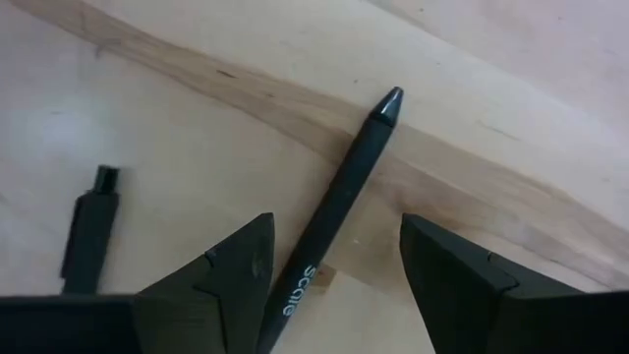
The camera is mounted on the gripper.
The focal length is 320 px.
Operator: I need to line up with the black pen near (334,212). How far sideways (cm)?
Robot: Left 0.3 centimeters.
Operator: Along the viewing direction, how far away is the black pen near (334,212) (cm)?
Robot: Approximately 10.7 centimeters.
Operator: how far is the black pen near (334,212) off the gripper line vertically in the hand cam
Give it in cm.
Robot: Up 0.6 centimeters.
